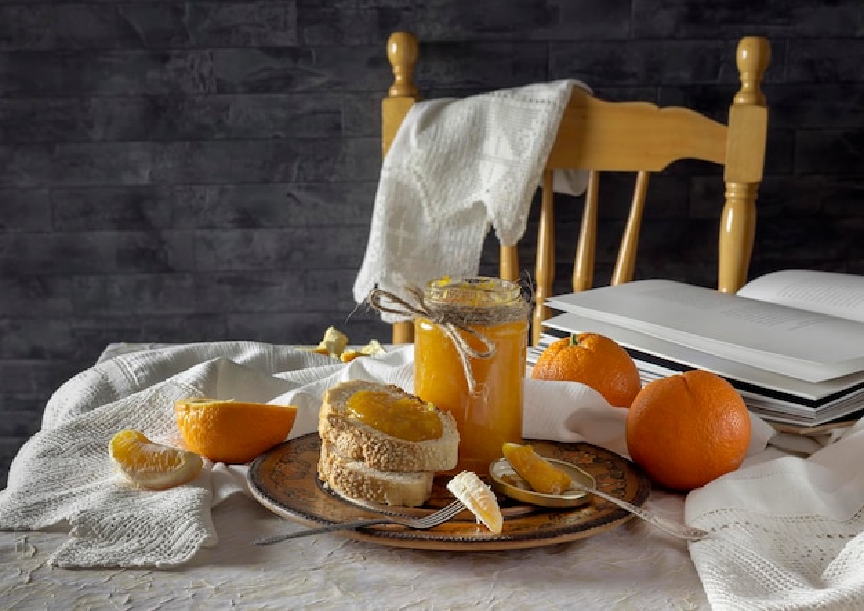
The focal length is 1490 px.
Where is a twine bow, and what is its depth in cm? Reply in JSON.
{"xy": [445, 322], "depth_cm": 98.9}
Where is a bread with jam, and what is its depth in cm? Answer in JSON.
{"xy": [383, 443], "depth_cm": 94.8}
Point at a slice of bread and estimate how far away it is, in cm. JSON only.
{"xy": [380, 440], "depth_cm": 95.0}
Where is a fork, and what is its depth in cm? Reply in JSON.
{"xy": [374, 520], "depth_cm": 91.2}
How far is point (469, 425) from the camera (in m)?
1.021
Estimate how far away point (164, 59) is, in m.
1.949
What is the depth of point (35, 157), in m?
1.986
